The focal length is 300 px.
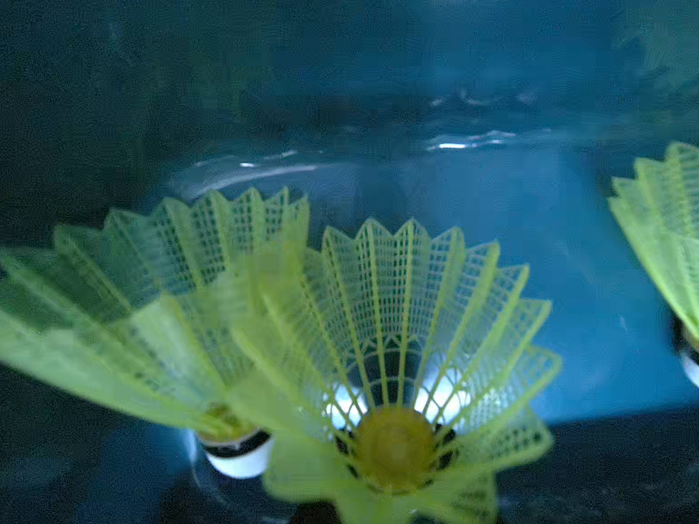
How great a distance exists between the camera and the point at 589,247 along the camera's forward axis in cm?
9.0

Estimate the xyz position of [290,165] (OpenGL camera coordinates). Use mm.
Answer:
(-17, 27, -97)

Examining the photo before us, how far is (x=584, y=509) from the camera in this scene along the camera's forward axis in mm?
114

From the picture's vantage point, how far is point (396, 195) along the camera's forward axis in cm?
9.6

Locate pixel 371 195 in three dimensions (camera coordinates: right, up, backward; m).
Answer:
(0.008, 0.020, -0.097)

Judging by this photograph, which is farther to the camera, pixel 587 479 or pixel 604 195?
pixel 587 479

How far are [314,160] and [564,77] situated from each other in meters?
0.07

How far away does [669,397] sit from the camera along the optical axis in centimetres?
10.2

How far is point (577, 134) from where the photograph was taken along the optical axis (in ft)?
0.27

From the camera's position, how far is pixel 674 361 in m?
0.10

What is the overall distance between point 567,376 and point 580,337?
1.5 cm

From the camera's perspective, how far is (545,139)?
8.5 centimetres

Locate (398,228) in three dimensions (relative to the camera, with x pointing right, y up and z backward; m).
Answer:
(0.017, 0.010, -0.097)

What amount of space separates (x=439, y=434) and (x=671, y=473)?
11.4cm

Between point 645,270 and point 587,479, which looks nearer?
point 645,270

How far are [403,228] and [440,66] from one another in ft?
0.14

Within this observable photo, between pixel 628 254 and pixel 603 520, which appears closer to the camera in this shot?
pixel 628 254

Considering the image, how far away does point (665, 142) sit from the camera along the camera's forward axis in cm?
8.0

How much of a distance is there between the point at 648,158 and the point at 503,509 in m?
0.13

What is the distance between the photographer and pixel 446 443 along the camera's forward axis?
0.08 metres

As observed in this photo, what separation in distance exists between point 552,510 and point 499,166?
0.13 meters
